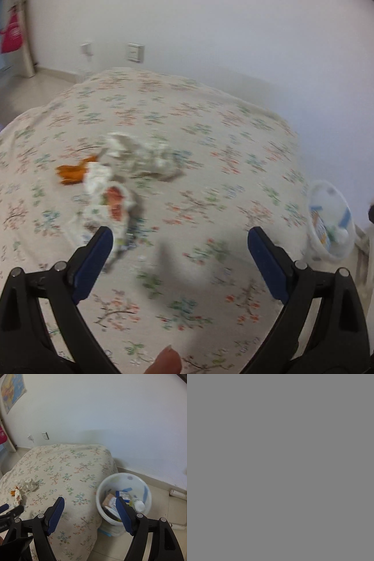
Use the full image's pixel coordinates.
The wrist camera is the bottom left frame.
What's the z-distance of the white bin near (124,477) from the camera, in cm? Roughly 32 centimeters.
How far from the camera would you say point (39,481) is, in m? 0.33 meters, roughly.
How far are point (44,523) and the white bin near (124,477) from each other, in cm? Straight line: 31 centimeters.
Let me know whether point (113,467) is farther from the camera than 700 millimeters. no
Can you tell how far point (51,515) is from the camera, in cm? Around 7 centimeters.
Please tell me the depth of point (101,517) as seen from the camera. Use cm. It's roughly 30 centimeters from the lens.
